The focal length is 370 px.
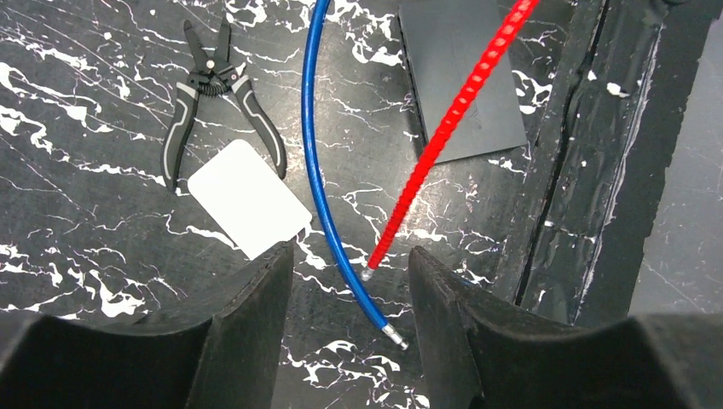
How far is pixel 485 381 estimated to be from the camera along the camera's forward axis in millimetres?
63

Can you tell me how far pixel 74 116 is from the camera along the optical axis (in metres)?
0.350

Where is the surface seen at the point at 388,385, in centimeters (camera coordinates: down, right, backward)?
(18.1, 3.4, -37.4)

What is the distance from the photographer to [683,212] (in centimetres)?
40.4

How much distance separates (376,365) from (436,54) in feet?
1.033

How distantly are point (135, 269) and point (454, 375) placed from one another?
0.358 meters

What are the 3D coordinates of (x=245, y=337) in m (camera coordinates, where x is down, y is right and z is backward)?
(0.030, -0.025, -0.086)

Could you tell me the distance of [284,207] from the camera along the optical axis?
1.130ft

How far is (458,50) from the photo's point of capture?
0.360 metres

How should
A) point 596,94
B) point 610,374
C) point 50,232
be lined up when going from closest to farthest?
point 610,374
point 50,232
point 596,94

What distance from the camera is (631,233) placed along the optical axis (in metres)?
0.398

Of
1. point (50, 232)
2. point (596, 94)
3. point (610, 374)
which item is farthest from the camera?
point (596, 94)

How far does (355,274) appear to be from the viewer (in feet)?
1.200

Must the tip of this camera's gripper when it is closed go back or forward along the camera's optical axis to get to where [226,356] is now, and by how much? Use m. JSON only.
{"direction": "back", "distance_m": 0.076}

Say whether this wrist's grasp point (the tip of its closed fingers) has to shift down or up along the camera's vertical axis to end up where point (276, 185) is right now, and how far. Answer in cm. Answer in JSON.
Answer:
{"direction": "up", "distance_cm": 3.9}

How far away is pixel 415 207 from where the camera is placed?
37.8 cm

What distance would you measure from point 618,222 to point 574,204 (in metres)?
0.053

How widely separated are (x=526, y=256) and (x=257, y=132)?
12.04 inches

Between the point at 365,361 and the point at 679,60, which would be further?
the point at 679,60

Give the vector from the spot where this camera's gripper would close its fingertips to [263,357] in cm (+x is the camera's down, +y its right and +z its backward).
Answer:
(2.4, -2.3, 4.6)

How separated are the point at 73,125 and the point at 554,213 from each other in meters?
0.495

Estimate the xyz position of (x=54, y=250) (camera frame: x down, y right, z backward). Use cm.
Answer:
(4.0, -28.5, -34.6)

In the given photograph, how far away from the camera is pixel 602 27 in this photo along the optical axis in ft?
1.322

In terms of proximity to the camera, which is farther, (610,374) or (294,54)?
(294,54)

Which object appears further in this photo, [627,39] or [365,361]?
[627,39]

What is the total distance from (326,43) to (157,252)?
266 millimetres

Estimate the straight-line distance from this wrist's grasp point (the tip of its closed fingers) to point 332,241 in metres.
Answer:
0.213
